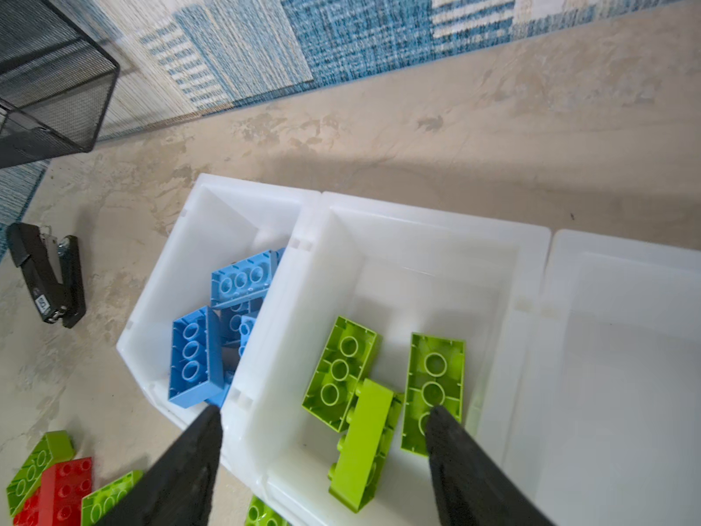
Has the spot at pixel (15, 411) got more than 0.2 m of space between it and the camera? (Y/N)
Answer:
Y.
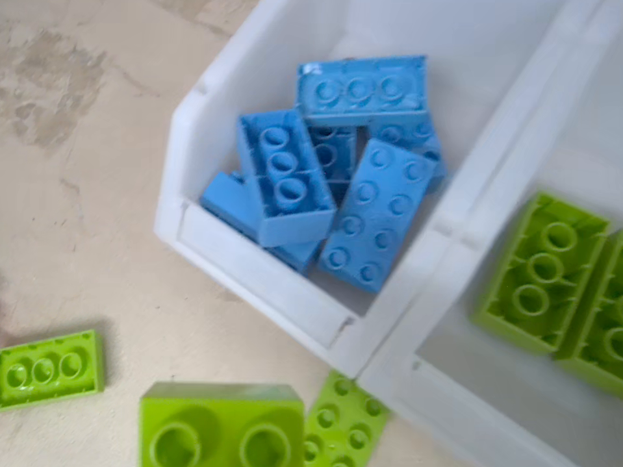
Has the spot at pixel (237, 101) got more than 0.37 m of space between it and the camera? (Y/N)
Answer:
N.
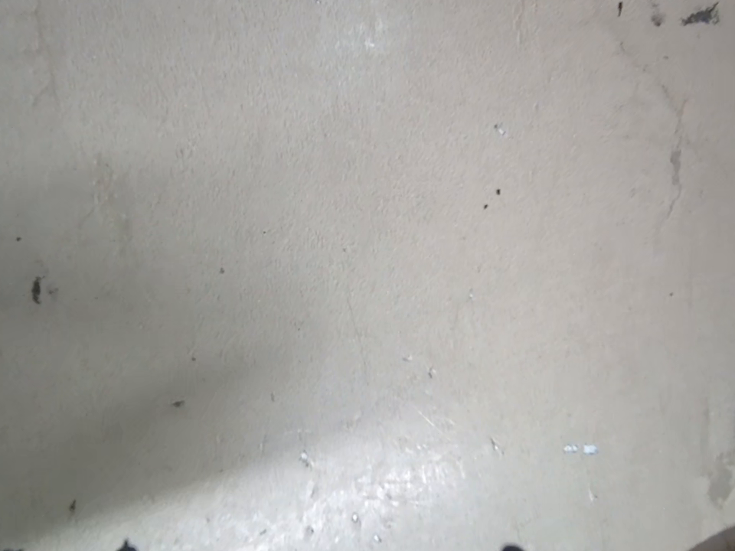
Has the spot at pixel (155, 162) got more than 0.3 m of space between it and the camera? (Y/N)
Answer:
N.
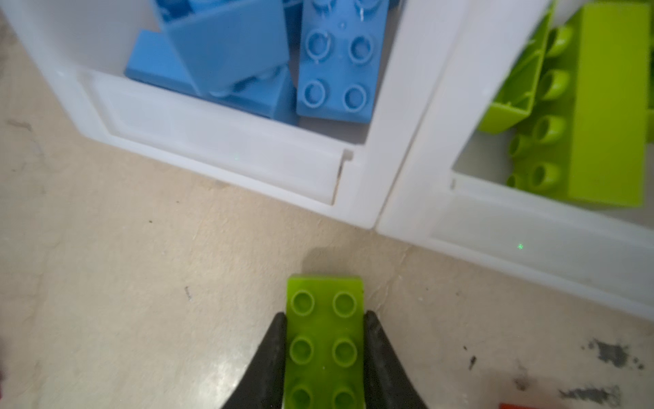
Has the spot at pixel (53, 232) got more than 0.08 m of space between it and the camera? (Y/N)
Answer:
Y.
